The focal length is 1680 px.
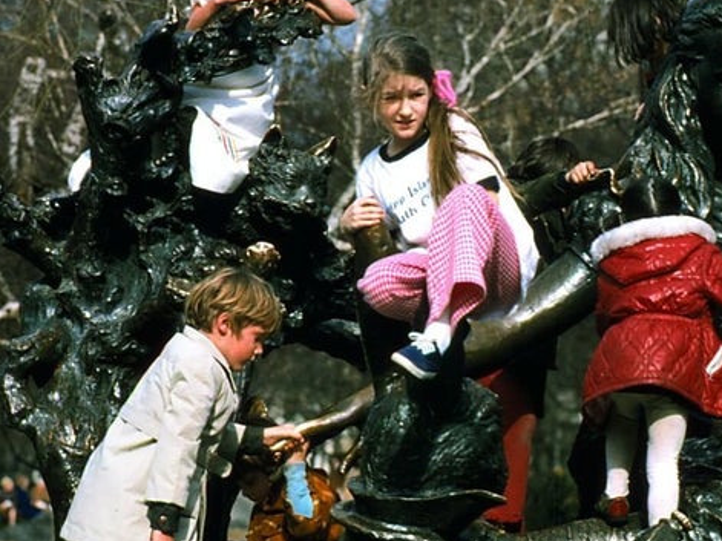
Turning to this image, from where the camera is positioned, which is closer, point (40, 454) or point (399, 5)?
point (40, 454)

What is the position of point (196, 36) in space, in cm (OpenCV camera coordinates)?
(-54, -77, 553)

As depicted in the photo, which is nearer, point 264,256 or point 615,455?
point 615,455

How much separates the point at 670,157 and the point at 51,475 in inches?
84.8

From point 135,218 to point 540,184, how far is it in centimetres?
135

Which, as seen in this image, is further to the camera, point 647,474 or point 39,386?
point 39,386

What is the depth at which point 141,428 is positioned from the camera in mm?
4618

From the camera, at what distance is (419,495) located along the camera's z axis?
151 inches

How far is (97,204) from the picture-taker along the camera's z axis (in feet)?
18.1

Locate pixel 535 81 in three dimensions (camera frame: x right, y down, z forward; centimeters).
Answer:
(183, -197, 1753)

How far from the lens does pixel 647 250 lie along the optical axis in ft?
14.0

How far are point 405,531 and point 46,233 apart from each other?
2394 mm

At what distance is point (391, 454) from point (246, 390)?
1634mm

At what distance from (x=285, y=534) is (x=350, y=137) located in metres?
10.2

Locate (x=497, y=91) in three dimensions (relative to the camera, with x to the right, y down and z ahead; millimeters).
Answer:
(1282, -1686, 15750)

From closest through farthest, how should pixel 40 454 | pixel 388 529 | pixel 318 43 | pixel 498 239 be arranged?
pixel 388 529 → pixel 498 239 → pixel 40 454 → pixel 318 43

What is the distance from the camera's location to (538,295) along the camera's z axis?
461cm

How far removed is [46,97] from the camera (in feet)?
39.6

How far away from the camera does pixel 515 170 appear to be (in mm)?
6158

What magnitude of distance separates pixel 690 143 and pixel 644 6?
3.46ft

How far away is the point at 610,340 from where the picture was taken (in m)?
4.21

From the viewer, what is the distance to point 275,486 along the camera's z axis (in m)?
5.32

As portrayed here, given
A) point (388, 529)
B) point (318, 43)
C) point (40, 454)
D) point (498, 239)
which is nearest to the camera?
point (388, 529)
